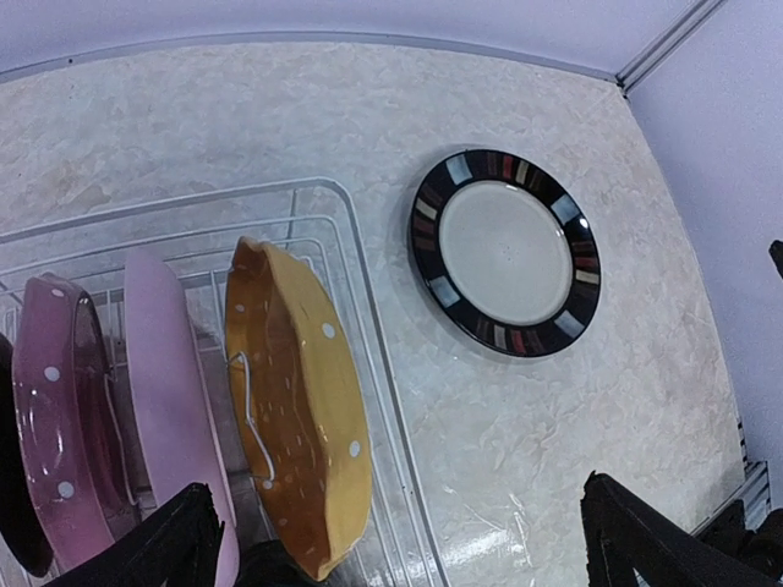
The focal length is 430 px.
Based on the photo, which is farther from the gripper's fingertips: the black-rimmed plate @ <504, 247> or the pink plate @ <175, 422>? The black-rimmed plate.
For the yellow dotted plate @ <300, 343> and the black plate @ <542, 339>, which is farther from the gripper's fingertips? The black plate.
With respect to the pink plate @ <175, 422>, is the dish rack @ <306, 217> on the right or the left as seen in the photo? Right.
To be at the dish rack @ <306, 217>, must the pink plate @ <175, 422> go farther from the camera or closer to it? Farther.
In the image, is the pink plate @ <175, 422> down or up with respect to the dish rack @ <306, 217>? Down.
